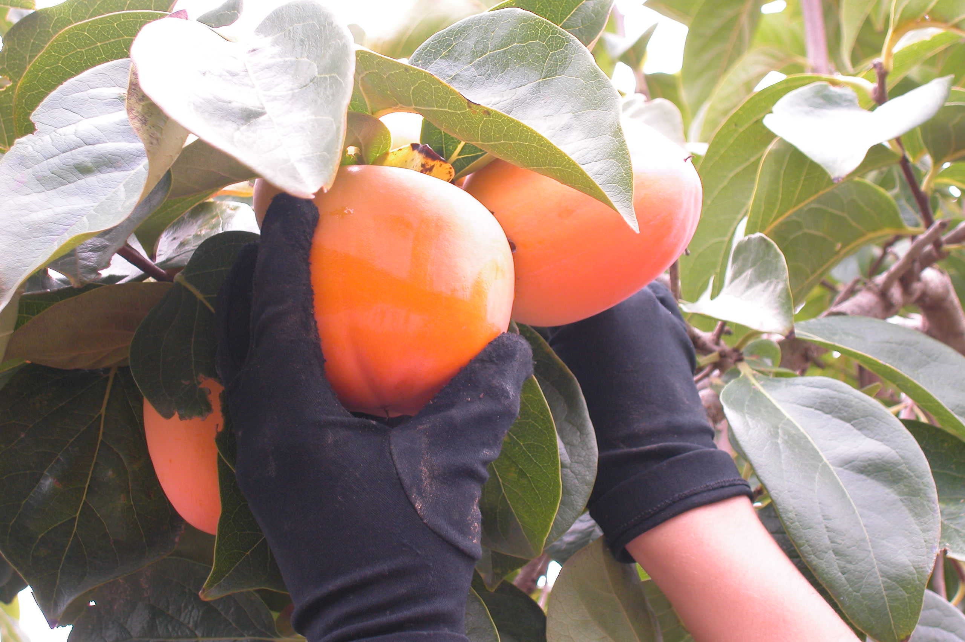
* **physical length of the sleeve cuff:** 0.064 m
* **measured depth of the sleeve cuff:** 0.454 m
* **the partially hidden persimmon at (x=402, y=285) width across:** 0.086 m
